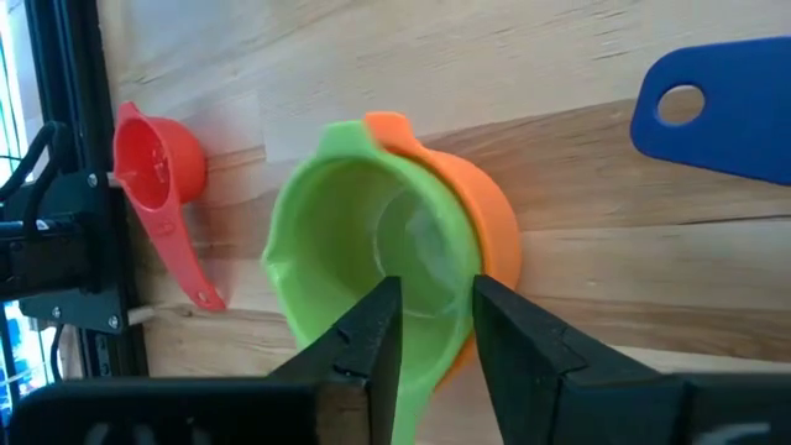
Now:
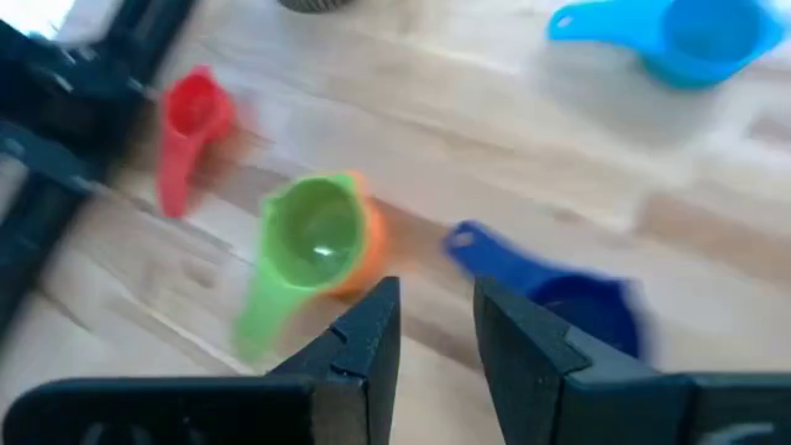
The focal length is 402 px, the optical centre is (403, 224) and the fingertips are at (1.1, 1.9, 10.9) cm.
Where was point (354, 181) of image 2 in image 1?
[369, 131]
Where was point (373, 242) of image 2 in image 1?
[472, 207]
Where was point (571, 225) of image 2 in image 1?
out of view
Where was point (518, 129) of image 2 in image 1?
out of view
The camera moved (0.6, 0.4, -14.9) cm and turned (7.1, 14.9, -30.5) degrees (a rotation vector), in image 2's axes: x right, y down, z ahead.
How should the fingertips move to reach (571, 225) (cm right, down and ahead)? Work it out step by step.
Match in image 1: out of view, so can't triangulate
Depth by eye ≈ 28.8 cm
Right of the camera = (x - centre x) × depth / focal length = (571 - 403) × 28.8 / 402 = 12.0 cm
Down from the camera = (y - centre y) × depth / focal length = (225 - 224) × 28.8 / 402 = 0.1 cm
Offset = (right, down, depth) - fingertips = (12.0, 0.1, 28.8) - (1.1, 1.9, 10.9) = (10.9, -1.8, 17.9) cm
Is that point where the fingertips would close? no
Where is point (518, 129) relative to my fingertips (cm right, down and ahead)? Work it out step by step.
Match in image 1: out of view, so can't triangulate
Depth by eye ≈ 31.3 cm
Right of the camera = (x - centre x) × depth / focal length = (518 - 403) × 31.3 / 402 = 9.0 cm
Down from the camera = (y - centre y) × depth / focal length = (129 - 224) × 31.3 / 402 = -7.4 cm
Offset = (right, down, depth) - fingertips = (9.0, -7.4, 31.3) - (1.1, 1.9, 10.9) = (7.9, -9.3, 20.4) cm
Is that point where the fingertips would close? no
